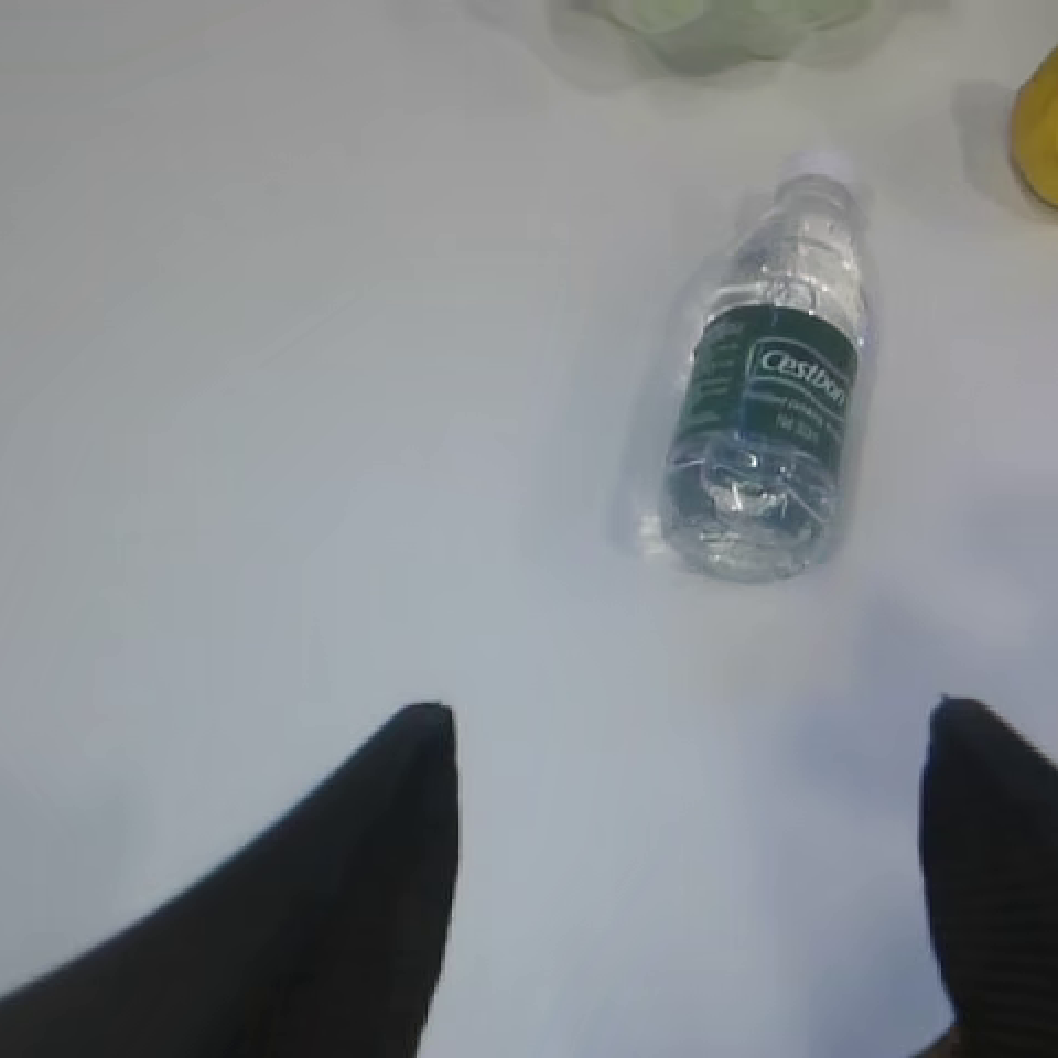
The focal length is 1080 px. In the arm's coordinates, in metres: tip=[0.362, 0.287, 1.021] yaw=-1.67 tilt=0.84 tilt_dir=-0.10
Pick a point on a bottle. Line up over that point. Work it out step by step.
Bottle: pixel (768, 411)
Spot straight below the gripper: (678, 958)
Gap right in the image: about 0.030 m
Gap up in the image: about 0.165 m
Image right, in the arm's axes = (cos(yaw), sin(yaw)) = (cos(-1.67), sin(-1.67)) = (-0.099, -0.995)
Image up, in the arm's axes = (-sin(yaw), cos(yaw)) = (0.995, -0.099)
Move = gap right * image right + gap up * image up = 0.030 * (-0.099, -0.995) + 0.165 * (0.995, -0.099) = (0.161, -0.046) m
Target = tip + move = (0.362, 0.287) + (0.161, -0.046) = (0.523, 0.241) m
Distance to move = sqrt(0.161^2 + (-0.046)^2) = 0.167 m
Lined up before moving (within 0.02 m)? 0.167 >= 0.02, so no
